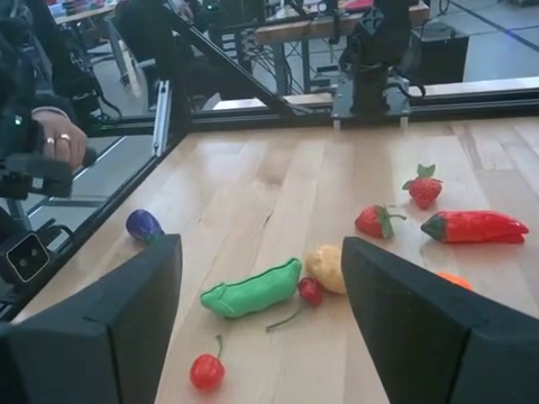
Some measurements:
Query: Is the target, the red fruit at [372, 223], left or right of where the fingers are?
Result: Right.
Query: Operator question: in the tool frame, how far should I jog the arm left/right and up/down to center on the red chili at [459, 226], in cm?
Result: Right: 21.0 cm, then down: 8.8 cm.
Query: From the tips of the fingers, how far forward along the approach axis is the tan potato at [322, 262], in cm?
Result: 18.7 cm.
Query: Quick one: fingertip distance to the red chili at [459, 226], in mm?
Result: 314 mm.
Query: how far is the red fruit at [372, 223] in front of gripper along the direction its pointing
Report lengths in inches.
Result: 9.8 in.
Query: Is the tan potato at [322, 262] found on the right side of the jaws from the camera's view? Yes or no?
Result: Yes.
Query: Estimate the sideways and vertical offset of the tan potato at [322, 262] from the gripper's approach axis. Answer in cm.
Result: Right: 7.4 cm, then down: 11.0 cm.
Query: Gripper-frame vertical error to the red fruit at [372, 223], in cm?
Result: Down: 10.0 cm.
